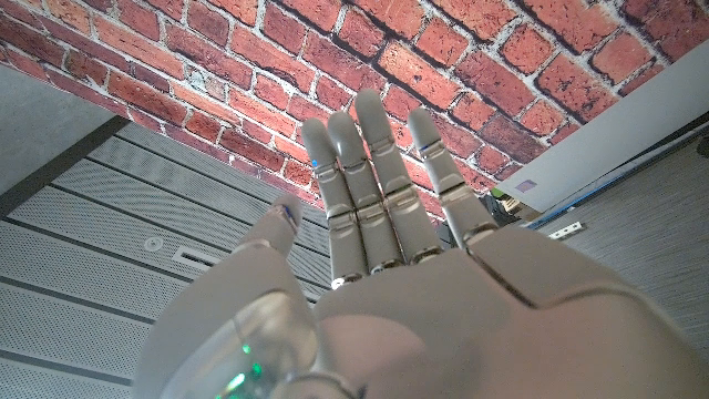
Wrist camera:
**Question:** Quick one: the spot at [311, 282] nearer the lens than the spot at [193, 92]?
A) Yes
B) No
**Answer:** B

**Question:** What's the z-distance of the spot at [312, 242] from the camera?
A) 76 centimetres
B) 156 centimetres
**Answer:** B

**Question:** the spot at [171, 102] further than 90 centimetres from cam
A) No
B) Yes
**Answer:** A

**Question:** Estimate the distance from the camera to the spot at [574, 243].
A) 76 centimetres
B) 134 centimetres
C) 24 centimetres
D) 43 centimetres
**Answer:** B

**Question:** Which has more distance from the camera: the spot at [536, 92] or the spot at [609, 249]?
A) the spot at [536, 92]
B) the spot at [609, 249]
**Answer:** B

